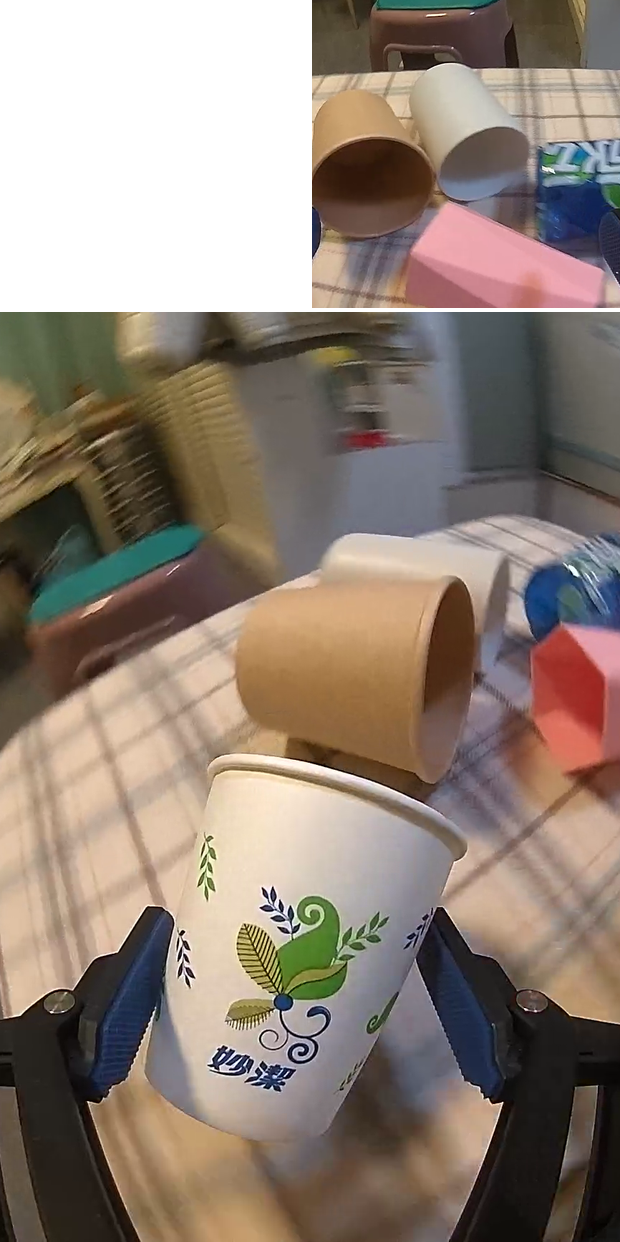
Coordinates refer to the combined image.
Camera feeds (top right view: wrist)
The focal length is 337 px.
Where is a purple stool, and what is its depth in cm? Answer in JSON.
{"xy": [439, 24], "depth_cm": 68.6}
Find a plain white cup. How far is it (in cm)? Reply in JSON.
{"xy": [466, 143], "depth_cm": 21.7}
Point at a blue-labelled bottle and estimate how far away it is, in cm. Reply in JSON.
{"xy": [614, 182], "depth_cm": 17.3}
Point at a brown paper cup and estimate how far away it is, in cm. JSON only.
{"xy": [369, 165], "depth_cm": 28.5}
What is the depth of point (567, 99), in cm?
33.7
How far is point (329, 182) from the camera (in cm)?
23.9
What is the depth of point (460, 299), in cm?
15.0
